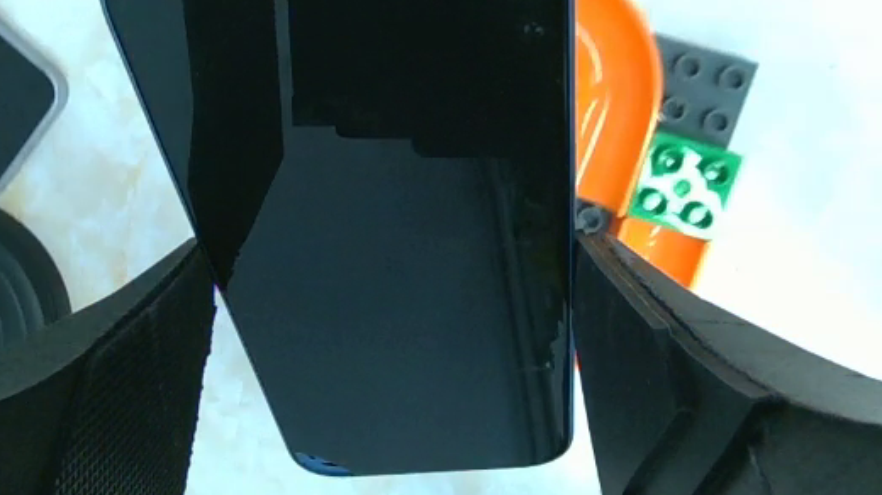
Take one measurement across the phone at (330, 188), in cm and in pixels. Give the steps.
Actual span: about 6.8 cm
Endpoints: (186, 205), (572, 160)
Span in the image = sqrt((572 - 186)^2 + (205 - 160)^2) = 389 px
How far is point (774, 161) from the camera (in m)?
0.274
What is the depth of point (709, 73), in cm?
26.3
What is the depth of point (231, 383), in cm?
32.1
